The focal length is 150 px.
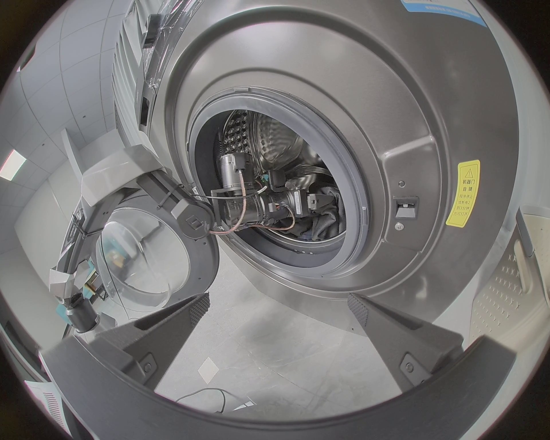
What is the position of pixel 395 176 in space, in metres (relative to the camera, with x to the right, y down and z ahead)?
(0.095, -0.034, 0.095)

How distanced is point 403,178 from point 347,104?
7.0 centimetres

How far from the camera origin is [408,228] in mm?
108

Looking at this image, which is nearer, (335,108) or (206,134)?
(335,108)

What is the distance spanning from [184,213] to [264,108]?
17.3 centimetres

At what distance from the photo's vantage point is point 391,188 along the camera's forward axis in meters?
0.103

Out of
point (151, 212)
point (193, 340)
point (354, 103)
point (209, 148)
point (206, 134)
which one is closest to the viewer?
point (354, 103)

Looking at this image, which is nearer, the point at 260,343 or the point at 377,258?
the point at 377,258

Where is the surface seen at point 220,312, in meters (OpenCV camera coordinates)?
(-0.275, 0.471, 0.645)

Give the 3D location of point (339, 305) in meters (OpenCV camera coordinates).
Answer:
(0.138, 0.183, 0.275)

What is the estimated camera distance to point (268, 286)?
0.481 meters

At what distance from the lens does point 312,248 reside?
0.314m

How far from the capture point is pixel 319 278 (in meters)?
0.262

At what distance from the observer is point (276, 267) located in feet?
1.094

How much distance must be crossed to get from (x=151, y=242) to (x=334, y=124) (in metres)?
0.459

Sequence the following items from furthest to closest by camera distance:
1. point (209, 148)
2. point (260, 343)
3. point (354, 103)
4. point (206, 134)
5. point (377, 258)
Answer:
point (260, 343), point (209, 148), point (206, 134), point (377, 258), point (354, 103)

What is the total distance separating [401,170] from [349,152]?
43 mm

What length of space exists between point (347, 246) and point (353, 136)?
12.1 cm

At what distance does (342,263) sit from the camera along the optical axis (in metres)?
0.191

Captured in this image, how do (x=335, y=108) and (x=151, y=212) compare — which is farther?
(x=151, y=212)

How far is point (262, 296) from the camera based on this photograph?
0.643 m

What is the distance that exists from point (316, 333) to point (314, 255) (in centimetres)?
34.2

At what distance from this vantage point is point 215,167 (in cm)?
30.1
